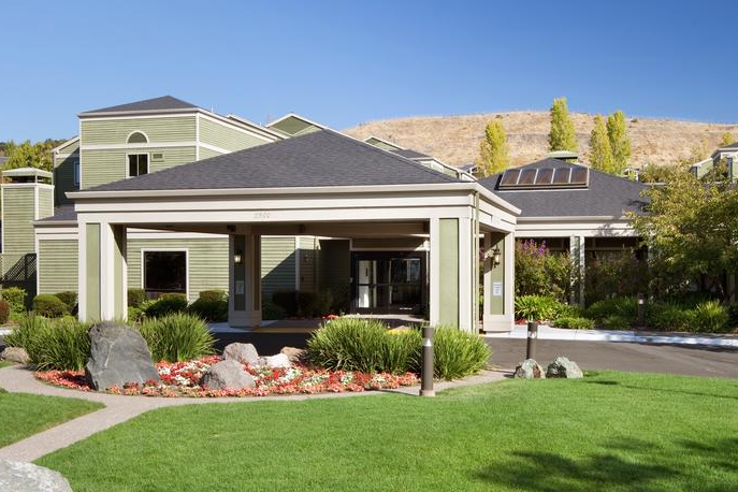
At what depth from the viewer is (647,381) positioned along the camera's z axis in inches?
505

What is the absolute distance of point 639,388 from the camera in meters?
12.0

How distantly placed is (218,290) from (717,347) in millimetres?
19134

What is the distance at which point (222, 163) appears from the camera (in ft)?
63.2

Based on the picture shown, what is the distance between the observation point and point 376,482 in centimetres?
697

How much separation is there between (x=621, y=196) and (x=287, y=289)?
545 inches

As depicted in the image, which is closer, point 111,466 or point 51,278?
point 111,466

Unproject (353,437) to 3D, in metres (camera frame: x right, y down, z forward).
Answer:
(-0.16, 2.14, 8.58)

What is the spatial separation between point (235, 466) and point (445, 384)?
5919 millimetres

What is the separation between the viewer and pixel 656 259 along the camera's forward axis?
84.0 feet

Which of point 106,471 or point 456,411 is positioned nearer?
point 106,471

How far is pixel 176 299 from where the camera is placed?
29.3 m

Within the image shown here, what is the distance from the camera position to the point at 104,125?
3255 centimetres

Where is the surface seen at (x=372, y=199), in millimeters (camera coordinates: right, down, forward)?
(83, -1027, 16707)

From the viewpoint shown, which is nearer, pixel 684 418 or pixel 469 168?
pixel 684 418

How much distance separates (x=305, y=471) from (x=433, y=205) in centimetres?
955

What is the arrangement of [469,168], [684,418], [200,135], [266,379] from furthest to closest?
1. [469,168]
2. [200,135]
3. [266,379]
4. [684,418]

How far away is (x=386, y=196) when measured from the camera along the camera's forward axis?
1657cm

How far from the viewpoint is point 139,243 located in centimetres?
3225

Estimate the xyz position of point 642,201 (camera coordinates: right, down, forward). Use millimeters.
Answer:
(10576, -1718, 28553)

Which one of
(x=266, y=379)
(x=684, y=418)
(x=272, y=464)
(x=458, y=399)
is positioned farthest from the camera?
(x=266, y=379)

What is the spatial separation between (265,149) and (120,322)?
6564 mm

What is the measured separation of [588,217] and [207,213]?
15.4 meters
